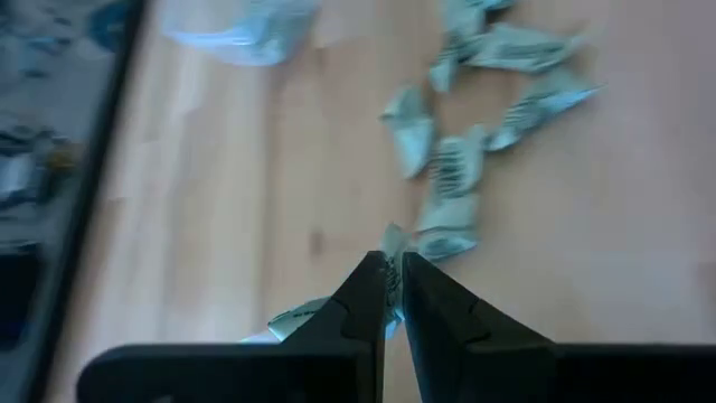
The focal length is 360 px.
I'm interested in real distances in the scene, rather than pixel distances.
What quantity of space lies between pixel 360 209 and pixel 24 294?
2.590 m

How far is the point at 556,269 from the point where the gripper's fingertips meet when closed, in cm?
8.8

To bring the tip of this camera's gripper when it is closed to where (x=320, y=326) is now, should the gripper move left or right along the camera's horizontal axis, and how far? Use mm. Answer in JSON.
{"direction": "left", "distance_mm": 17}

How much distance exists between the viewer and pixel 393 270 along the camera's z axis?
0.314ft

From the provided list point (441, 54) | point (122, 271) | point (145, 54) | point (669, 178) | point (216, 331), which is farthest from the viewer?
point (145, 54)

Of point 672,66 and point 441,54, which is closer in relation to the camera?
point 672,66

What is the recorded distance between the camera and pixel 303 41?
289mm

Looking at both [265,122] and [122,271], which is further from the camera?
[122,271]

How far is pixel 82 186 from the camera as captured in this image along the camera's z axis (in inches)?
14.47

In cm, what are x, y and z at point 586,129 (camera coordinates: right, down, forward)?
(10.5, -3.5, 16.7)

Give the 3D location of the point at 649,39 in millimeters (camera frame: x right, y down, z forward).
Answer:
(133, -77, 166)

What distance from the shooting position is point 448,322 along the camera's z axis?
0.212 ft

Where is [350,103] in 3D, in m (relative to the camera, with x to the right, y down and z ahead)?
(-0.007, -0.068, 0.245)

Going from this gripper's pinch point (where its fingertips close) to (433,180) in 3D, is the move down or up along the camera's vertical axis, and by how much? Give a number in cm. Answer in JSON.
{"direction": "up", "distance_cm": 3.2}

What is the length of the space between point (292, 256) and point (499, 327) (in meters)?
0.178

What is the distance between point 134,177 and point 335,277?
0.260m

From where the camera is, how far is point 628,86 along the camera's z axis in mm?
164

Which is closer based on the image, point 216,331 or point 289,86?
point 216,331

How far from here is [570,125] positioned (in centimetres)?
17.1

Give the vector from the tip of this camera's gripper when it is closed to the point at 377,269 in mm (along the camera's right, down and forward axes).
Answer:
(-6, -3, -18)

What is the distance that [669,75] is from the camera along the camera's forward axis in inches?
6.19

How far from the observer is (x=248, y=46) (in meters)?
0.270

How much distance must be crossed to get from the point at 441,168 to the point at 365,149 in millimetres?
58

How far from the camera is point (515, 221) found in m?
0.170

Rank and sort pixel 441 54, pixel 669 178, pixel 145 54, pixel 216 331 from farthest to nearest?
pixel 145 54 → pixel 216 331 → pixel 441 54 → pixel 669 178

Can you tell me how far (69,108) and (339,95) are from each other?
331.5 cm

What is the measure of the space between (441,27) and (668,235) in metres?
0.167
